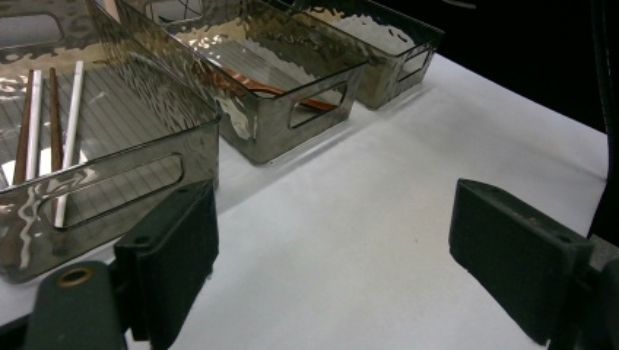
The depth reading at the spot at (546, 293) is 66 millimeters.
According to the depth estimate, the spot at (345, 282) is 237 millimeters from the camera.
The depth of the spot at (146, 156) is 197 millimeters.
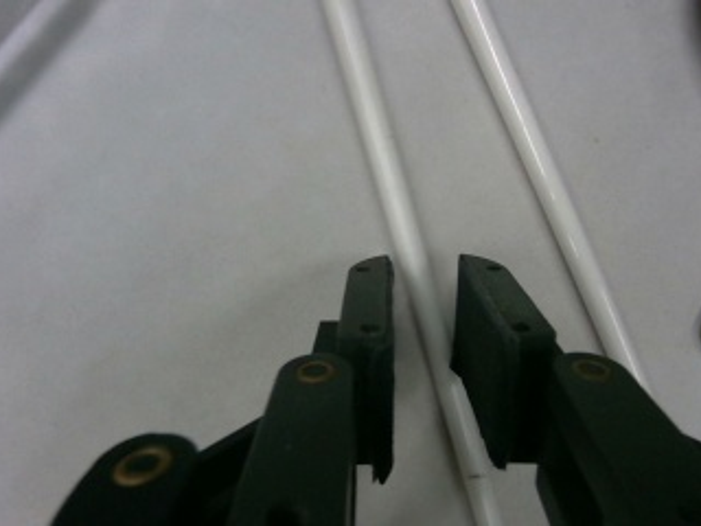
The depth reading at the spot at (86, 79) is 117 millimeters.
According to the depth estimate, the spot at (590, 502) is 58 millimeters from the camera.
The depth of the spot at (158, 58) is 117 millimeters.
